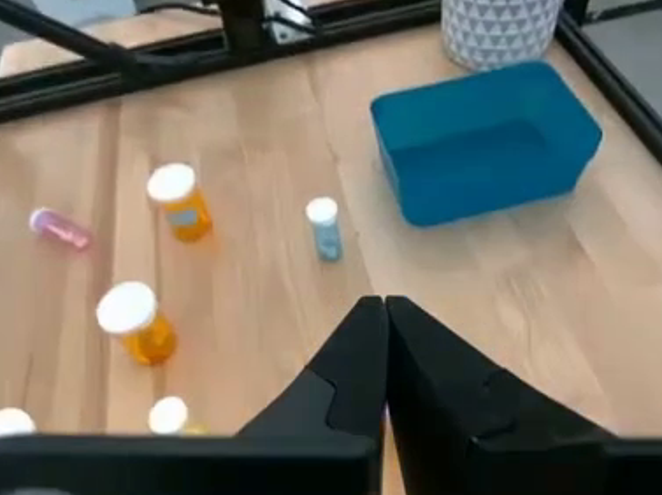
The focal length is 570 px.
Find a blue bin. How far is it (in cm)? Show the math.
Location: (485, 143)
Edges: (474, 74), (506, 208)
Span in pixels = sqrt((506 - 474)^2 + (208 - 74)^2) = 138 px
True span: about 13.7 cm
Distance = focal length * true span / span in pixels = 570 * 13.7 / 138 = 56.6 cm
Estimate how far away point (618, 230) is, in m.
0.500
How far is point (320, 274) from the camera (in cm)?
51.1
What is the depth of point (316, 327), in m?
0.479
